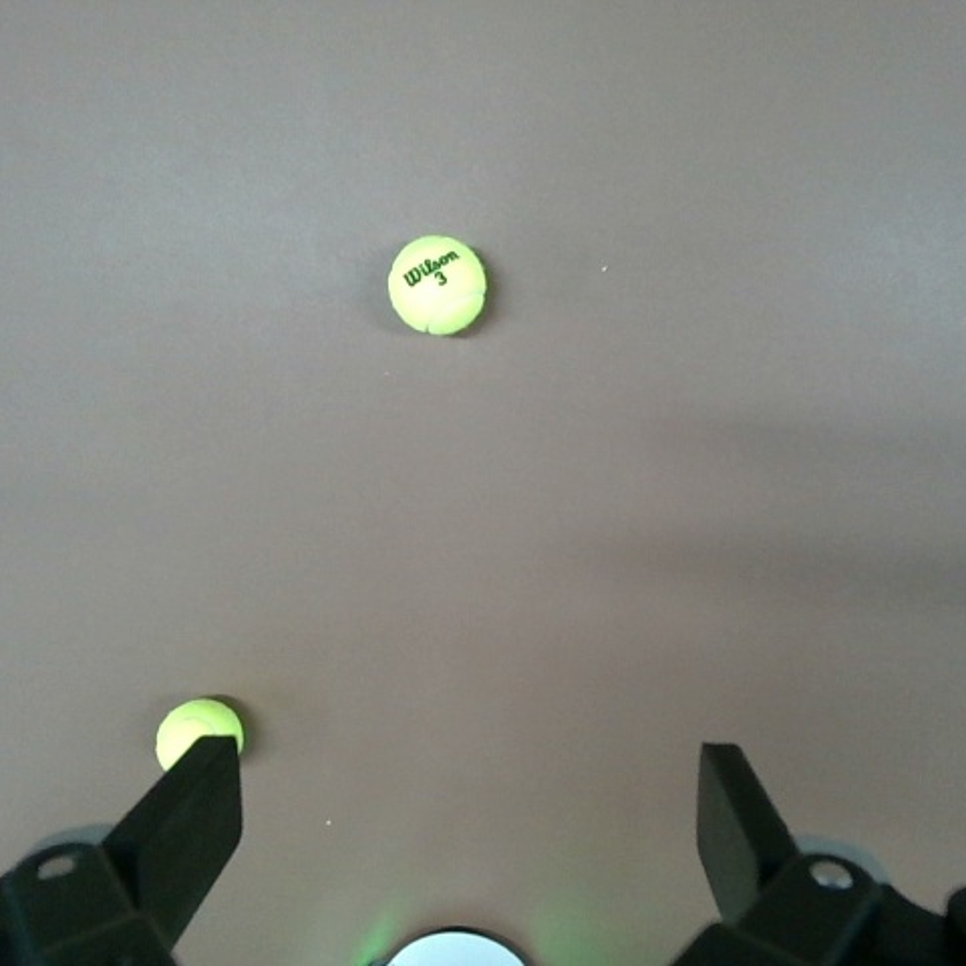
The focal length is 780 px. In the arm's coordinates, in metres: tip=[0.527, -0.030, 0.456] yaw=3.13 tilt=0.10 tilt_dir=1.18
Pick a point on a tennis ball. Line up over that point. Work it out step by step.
Tennis ball: at (435, 280)
Spot straight below the gripper: (528, 465)
Offset right in the image ≈ -0.060 m
Offset up in the image ≈ 0.138 m
Image right, in the arm's axes = (cos(yaw), sin(yaw)) = (cos(3.13), sin(3.13)) = (-1.000, 0.012)
Image up, in the arm's axes = (-sin(yaw), cos(yaw)) = (-0.012, -1.000)
Move = offset right × image right + offset up × image up = -0.060 × (-1.000, 0.012) + 0.138 × (-0.012, -1.000) = (0.058, -0.139) m
Goal = tip + move = (0.527, -0.030) + (0.058, -0.139) = (0.585, -0.169) m
Length of the move = √(0.058² + (-0.139)²) = 0.151 m
Lined up already (within 0.02 m)? 0.151 ≥ 0.02, so no
